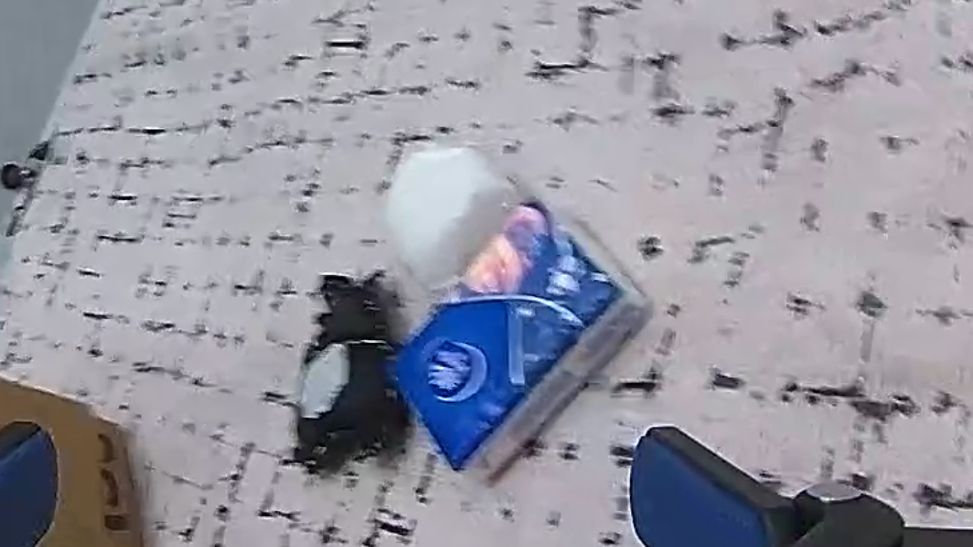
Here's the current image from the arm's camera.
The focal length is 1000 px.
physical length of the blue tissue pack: 7.0 centimeters.
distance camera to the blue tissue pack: 26.7 centimeters.
